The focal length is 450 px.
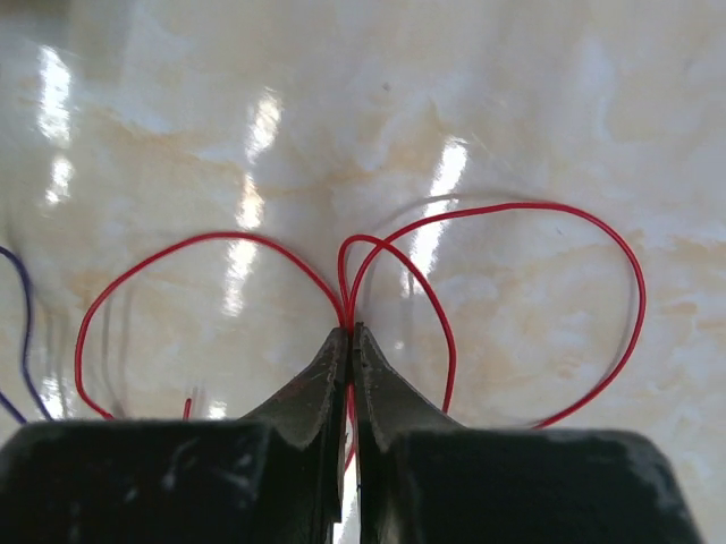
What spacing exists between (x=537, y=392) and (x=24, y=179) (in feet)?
0.60

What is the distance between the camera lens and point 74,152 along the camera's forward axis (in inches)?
4.89

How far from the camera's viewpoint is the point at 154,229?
13.4cm

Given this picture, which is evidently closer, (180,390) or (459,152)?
(459,152)

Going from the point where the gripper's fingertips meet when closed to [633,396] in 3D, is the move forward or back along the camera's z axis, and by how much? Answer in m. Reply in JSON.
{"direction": "forward", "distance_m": 0.020}

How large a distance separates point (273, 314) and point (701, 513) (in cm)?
20.9

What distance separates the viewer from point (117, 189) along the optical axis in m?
0.13

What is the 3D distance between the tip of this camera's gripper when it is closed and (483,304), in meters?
0.05

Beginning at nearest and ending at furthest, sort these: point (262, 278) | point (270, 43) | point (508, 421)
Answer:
point (270, 43)
point (262, 278)
point (508, 421)

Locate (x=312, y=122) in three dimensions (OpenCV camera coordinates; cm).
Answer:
(-1.4, -4.3, 12.6)

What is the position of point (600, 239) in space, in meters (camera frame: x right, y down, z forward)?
(0.078, -0.012, 0.144)

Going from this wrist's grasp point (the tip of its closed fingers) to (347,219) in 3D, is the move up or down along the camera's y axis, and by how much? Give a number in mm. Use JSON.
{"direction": "up", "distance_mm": 37}

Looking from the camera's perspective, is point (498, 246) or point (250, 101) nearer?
point (250, 101)

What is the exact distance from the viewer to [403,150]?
0.426 feet

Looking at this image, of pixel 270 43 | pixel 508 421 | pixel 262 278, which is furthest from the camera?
pixel 508 421

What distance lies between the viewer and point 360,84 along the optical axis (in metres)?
0.12

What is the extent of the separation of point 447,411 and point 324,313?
61mm

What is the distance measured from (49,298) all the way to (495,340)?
148mm

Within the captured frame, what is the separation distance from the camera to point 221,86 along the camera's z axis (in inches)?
4.75

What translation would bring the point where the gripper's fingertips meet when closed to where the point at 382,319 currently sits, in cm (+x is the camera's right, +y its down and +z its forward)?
(1.0, -0.6, 0.1)

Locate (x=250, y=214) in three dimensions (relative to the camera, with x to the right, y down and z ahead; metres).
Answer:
(-0.034, -0.018, 0.134)

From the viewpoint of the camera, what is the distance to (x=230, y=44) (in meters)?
0.12

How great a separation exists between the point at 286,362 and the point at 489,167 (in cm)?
9.2

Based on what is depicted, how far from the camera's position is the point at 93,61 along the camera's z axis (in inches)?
4.58

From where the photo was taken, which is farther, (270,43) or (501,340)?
(501,340)

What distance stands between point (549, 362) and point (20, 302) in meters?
0.18

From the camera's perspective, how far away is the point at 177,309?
0.473ft
